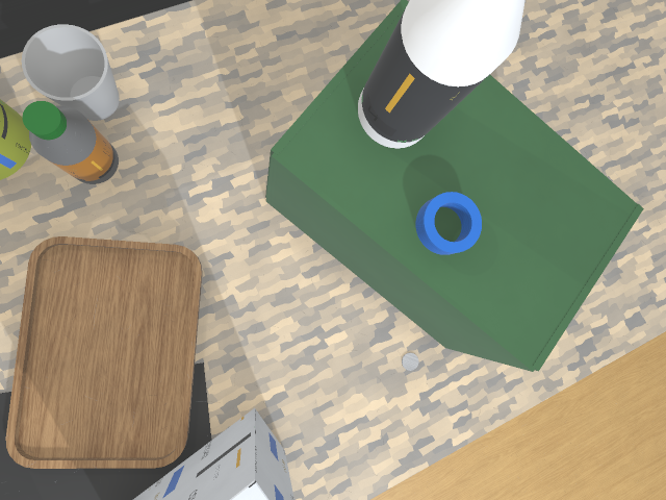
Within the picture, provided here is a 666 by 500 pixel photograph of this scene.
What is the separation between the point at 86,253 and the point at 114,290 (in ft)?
0.164

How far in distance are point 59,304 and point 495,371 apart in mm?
511

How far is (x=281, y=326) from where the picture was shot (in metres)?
0.530

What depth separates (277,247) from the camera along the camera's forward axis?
53.9 centimetres

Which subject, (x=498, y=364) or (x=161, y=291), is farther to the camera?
(x=498, y=364)

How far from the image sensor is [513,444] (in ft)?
4.932

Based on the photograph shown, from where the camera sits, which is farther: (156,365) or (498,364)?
(498,364)

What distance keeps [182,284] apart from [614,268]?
556mm

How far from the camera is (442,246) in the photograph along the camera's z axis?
1.186ft

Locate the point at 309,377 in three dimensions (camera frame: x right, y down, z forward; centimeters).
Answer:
(-2.7, 14.8, 53.0)

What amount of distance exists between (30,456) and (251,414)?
22.6 centimetres

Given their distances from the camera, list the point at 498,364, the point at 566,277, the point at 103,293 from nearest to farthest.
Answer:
the point at 566,277 < the point at 103,293 < the point at 498,364

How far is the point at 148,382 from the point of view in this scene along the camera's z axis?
49.6cm

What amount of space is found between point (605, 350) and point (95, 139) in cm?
65.2

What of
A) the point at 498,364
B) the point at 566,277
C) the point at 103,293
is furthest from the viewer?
the point at 498,364

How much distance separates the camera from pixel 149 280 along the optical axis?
50.6cm

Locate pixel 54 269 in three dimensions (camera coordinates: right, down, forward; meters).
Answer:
(-0.300, 0.021, 0.491)

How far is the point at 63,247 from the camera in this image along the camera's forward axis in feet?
1.623

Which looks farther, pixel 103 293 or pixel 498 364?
pixel 498 364

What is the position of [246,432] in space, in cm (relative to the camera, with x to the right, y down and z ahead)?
(-8.4, 17.6, 44.0)

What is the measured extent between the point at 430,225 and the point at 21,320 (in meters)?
0.426

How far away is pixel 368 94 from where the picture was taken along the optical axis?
344 mm

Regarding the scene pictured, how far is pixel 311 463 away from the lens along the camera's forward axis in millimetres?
521
